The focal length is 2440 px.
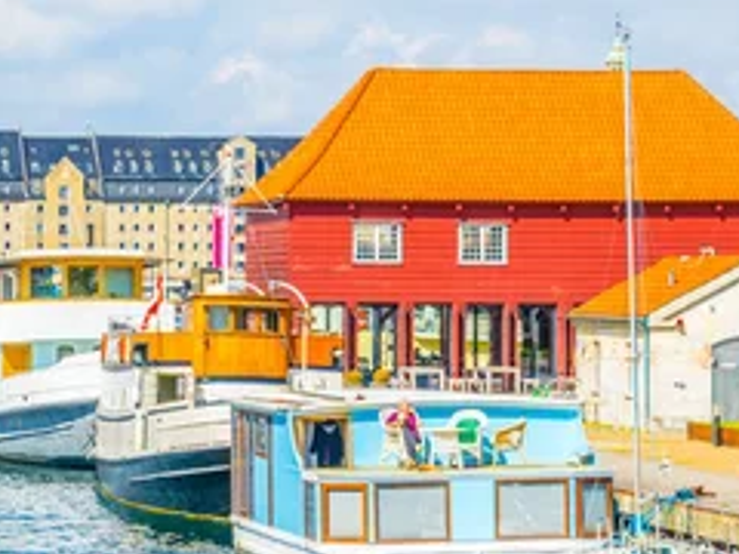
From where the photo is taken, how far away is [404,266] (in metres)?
75.7

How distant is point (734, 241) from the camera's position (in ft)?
254

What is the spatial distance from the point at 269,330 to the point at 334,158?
1579 centimetres

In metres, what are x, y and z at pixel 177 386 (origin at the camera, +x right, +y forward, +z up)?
(-4.48, 56.61, -2.55)

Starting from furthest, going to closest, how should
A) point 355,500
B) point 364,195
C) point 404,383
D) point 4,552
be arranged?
point 364,195
point 404,383
point 4,552
point 355,500

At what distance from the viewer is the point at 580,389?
65.4 m

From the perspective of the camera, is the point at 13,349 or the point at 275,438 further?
the point at 13,349

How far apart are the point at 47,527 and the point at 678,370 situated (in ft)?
55.1

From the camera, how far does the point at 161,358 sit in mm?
59585

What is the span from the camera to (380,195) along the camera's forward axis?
75214 mm

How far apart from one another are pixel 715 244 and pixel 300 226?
13.3 m

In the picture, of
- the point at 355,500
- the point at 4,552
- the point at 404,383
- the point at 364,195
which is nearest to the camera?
the point at 355,500

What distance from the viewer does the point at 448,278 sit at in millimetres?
75885

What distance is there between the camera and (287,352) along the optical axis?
60.9 m

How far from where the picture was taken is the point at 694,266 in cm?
6459

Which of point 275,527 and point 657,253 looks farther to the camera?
point 657,253

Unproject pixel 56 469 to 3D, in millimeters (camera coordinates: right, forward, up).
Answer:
(-9202, 71420, -5671)

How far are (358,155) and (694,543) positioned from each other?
36990mm

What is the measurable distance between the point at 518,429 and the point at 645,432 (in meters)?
18.0

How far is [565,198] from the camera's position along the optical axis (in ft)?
248

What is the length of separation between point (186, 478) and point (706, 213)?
1145 inches

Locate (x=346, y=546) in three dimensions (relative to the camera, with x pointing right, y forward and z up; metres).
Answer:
(-0.39, 41.36, -4.57)

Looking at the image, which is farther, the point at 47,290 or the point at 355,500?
the point at 47,290
